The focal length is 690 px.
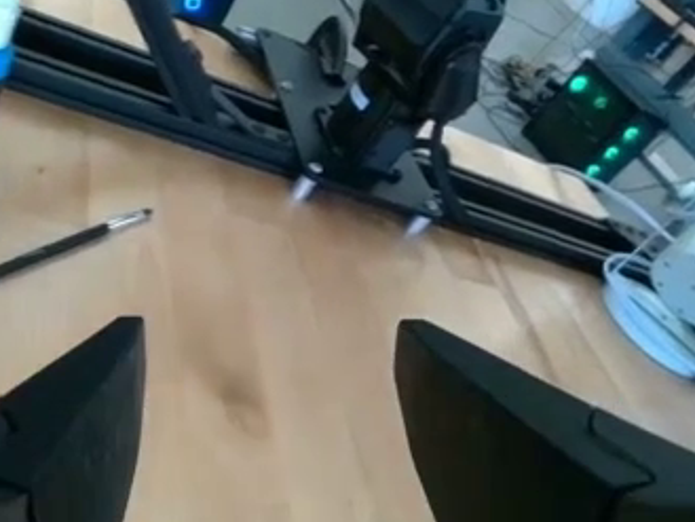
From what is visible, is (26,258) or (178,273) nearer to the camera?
(26,258)

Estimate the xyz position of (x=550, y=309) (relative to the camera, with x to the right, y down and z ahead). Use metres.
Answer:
(0.156, 0.038, 0.586)

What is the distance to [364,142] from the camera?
0.504 m

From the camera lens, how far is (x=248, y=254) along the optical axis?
41.3 centimetres

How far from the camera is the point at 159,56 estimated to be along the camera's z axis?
404 millimetres

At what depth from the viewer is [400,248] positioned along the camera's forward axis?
1.716 ft

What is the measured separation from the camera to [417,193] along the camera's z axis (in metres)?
0.547

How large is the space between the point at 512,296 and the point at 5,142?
390mm

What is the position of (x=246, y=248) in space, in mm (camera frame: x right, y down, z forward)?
(-63, -8, 418)

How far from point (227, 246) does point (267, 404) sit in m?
0.108

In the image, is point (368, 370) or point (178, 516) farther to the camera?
point (368, 370)

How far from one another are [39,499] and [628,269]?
0.671 m

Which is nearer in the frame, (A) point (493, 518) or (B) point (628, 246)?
(A) point (493, 518)

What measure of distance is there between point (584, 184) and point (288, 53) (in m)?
0.428

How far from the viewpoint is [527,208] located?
0.667 meters

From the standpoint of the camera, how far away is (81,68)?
41.9cm

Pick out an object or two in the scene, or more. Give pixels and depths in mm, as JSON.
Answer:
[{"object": "brush", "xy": [45, 254], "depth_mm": 316}]

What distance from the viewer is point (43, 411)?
6.9 centimetres
